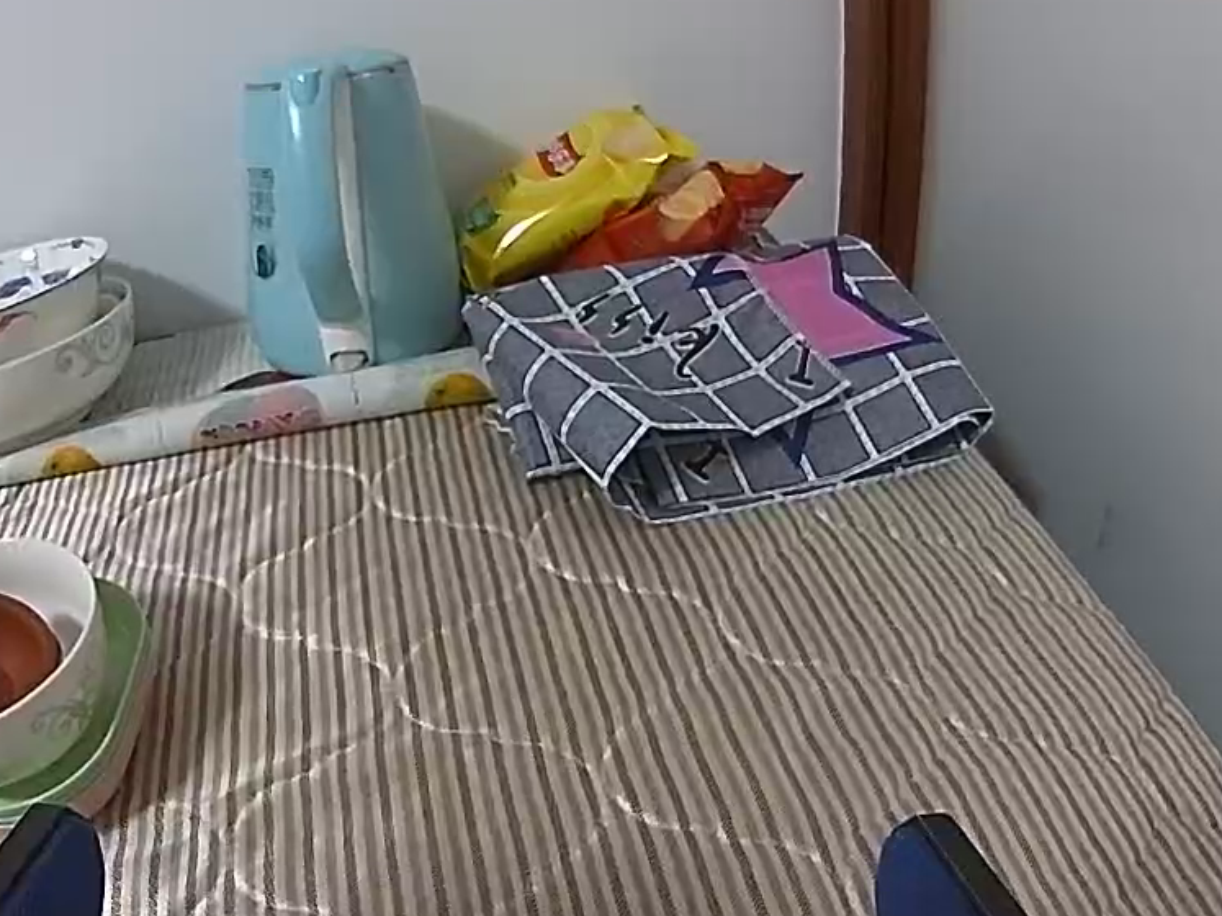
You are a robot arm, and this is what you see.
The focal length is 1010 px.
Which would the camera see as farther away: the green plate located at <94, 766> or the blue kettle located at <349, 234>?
blue kettle

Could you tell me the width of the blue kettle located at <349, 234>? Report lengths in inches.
4.9

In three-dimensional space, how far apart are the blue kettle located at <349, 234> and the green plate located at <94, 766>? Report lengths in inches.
13.1

